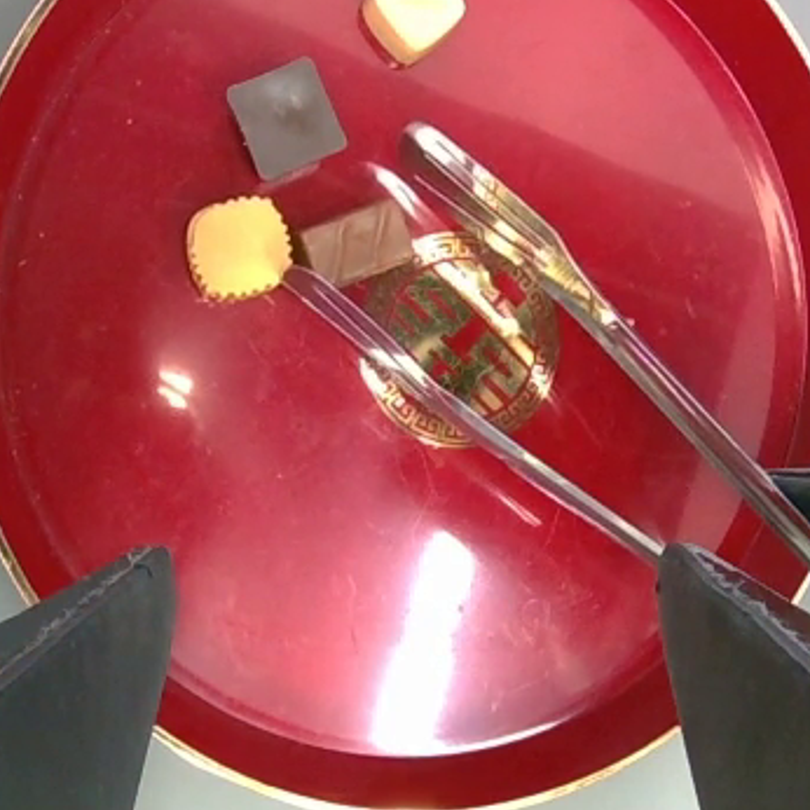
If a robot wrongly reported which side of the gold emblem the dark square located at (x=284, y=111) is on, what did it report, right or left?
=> right
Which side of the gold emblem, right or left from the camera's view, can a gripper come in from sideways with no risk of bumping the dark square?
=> right
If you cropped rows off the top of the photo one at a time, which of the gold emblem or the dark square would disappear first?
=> the dark square
